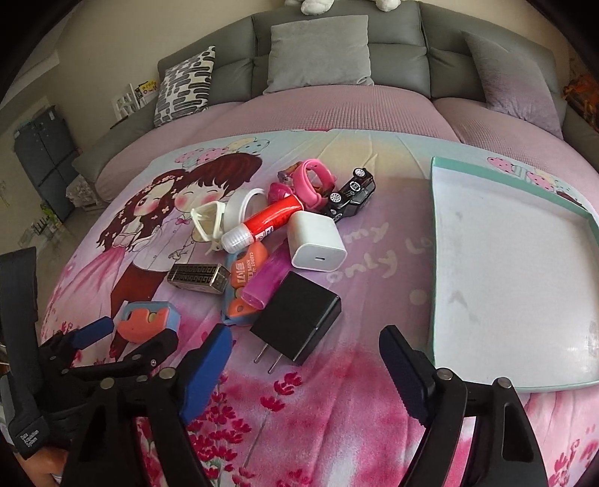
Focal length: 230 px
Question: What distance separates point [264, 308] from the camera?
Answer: 14.9 centimeters

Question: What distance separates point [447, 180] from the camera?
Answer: 22.0 centimeters

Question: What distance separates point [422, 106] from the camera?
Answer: 44.5 centimeters

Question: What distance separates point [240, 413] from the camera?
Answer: 13.0 centimeters

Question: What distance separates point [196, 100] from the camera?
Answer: 77.7 centimeters

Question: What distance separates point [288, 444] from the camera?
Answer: 11.3 centimeters

